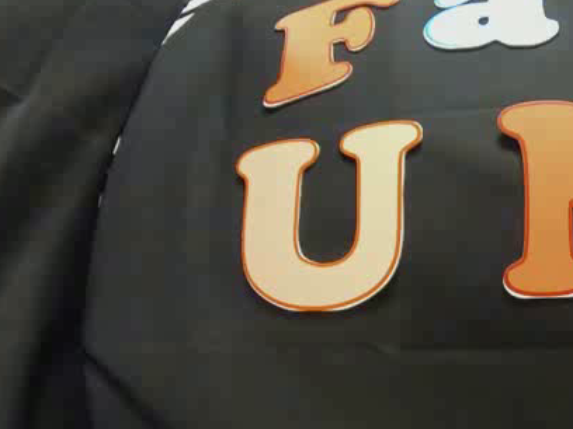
Q: which is deeper the spot at column 219, row 403 or the spot at column 400, row 14
A: The spot at column 400, row 14
Q: Using depth, how far is the spot at column 444, row 226 from the spot at column 75, row 227? Measure in inches.
A: 27.2 inches
Q: Judge whether the spot at column 444, row 226 lies more than 40 inches away from the camera.
A: No
